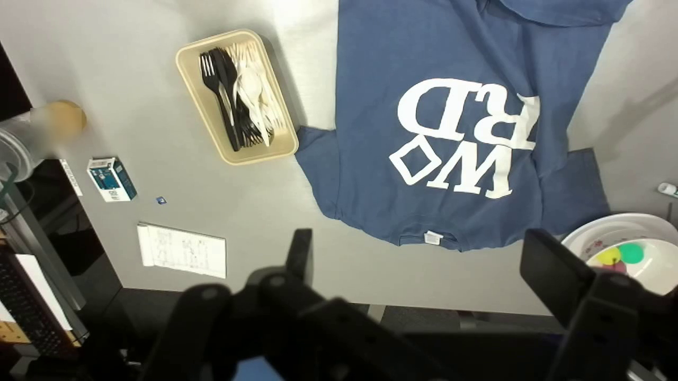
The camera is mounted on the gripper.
1. is the marked paper seen at (182, 249) behind the t-shirt seen at (461, 127) depth-wise
(yes/no)
Yes.
2. Find the depth of the spot at pixel (249, 179).
Around 80.9 cm.
3. Where along the depth axis is the spot at pixel (508, 117), counting from the camera?
Around 66.1 cm.
4. Less than 40 cm from the camera: is that where the spot at pixel (97, 135) is? (yes/no)
No.
5. Let me know the depth of the spot at pixel (62, 317).
Around 108.4 cm.
6. Which sits further from the lens, the spot at pixel (222, 158) or the spot at pixel (429, 25)?
The spot at pixel (222, 158).
7. Measure how far the marked paper seen at (182, 249) and the t-shirt seen at (461, 127) are from each other.
Around 70.2 cm.
8. The spot at pixel (249, 179) and the spot at pixel (429, 25): distance?
Around 45.2 cm.
